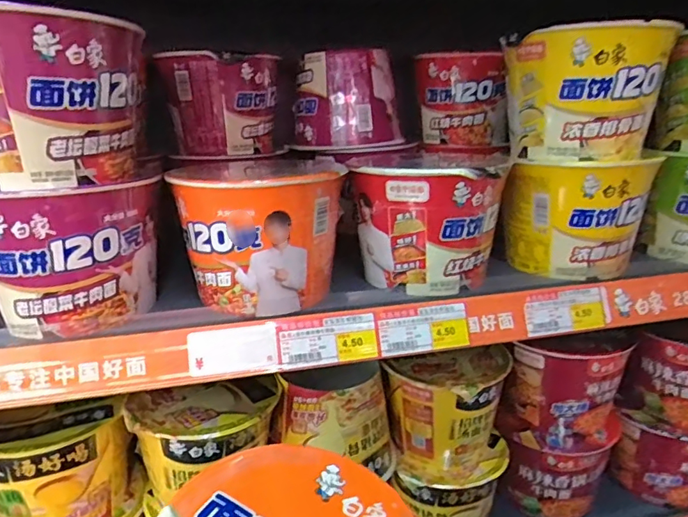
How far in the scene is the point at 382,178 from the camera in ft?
1.31

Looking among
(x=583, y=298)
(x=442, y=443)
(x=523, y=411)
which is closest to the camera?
(x=583, y=298)

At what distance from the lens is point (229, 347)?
38.0cm

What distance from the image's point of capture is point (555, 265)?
1.518 feet

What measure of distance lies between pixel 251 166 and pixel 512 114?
0.29 metres

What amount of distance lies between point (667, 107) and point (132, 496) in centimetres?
63.6

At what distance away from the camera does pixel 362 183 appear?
418 mm

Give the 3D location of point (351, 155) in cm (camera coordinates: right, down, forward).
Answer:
(0.9, -12.3, 59.9)

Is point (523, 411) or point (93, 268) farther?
point (523, 411)

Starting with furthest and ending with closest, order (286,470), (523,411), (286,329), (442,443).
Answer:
(523,411) → (442,443) → (286,329) → (286,470)

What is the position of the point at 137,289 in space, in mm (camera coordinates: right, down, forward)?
(-160, 24, 388)

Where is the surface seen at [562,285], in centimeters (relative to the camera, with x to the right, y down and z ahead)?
(20.4, 2.5, 46.8)

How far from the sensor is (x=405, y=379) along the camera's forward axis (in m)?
0.47

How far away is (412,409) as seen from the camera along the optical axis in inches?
19.34

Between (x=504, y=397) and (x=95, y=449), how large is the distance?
0.44 meters

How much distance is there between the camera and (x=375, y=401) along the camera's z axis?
0.48m

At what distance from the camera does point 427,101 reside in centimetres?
64.1

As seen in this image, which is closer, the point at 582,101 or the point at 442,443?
the point at 582,101

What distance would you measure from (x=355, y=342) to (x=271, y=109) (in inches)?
12.61

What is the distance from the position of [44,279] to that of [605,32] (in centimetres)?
44.0

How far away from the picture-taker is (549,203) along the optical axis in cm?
43.7

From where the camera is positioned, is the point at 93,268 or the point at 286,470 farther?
the point at 93,268

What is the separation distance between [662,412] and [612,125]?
1.199ft
